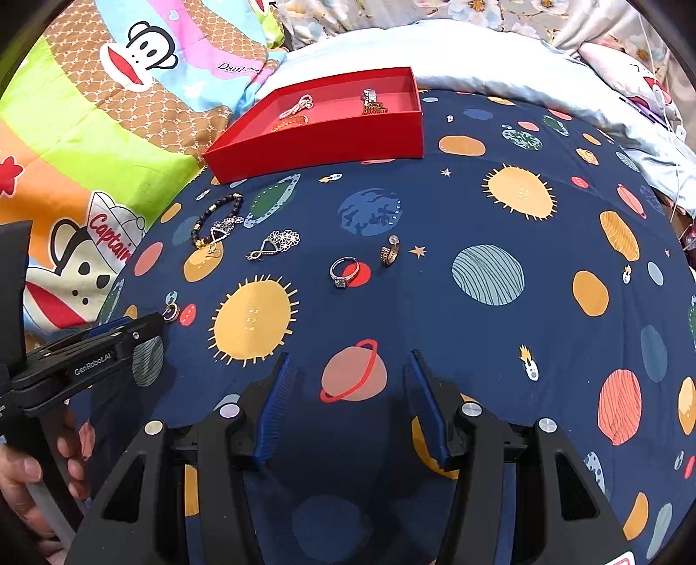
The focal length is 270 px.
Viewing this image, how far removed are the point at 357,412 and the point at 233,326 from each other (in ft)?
0.346

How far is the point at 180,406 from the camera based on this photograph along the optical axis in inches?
5.97

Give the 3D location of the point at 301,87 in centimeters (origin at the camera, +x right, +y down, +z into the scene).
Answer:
(-8.3, -35.6, 36.2)

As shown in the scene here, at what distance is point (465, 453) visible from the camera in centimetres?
6.2

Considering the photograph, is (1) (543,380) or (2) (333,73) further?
(2) (333,73)

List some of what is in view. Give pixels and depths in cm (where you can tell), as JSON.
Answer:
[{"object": "stone ring", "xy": [344, 272]}, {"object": "pale blue sheet", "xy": [479, 57]}, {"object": "gold earring", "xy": [389, 252], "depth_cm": 17.5}, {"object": "red tray", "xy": [322, 148], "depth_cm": 23.6}]

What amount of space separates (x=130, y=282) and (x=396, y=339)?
0.302 meters

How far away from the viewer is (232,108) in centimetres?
37.0

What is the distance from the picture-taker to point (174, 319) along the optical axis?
19.3cm

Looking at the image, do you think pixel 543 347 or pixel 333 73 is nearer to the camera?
pixel 543 347

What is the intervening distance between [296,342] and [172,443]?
104 mm

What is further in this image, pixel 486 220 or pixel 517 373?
pixel 486 220

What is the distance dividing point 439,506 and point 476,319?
106 millimetres

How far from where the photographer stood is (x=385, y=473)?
111mm

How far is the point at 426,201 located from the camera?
0.655 ft

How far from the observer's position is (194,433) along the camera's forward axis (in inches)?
2.68

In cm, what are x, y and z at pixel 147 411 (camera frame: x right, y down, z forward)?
(-16.0, 9.4, 15.3)

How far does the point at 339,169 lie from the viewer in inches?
9.63
